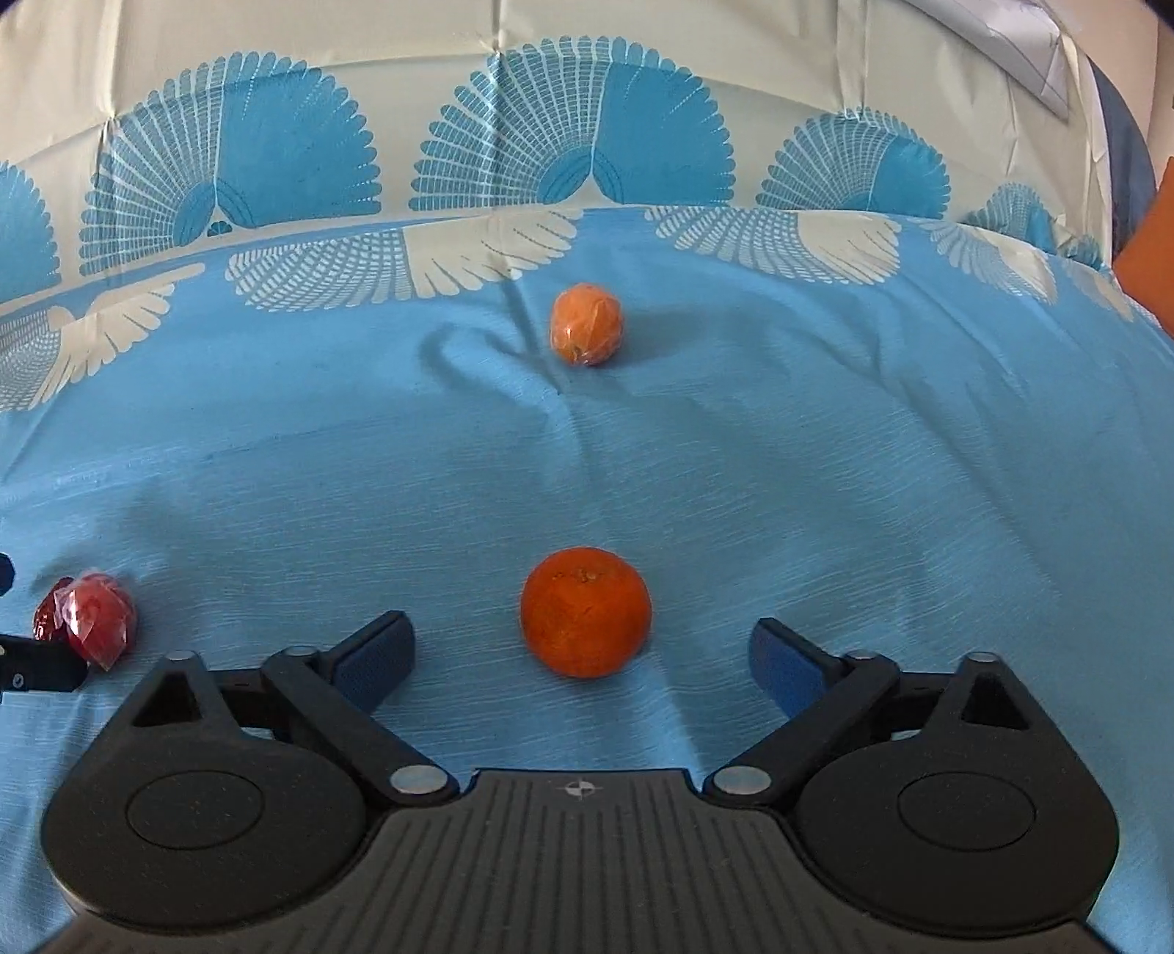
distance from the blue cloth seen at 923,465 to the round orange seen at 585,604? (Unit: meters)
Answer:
Roughly 0.170 meters in a straight line.
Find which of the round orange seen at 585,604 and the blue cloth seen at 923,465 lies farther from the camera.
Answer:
I'd go with the blue cloth.
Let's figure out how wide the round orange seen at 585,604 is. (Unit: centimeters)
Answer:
About 3.6 centimeters.
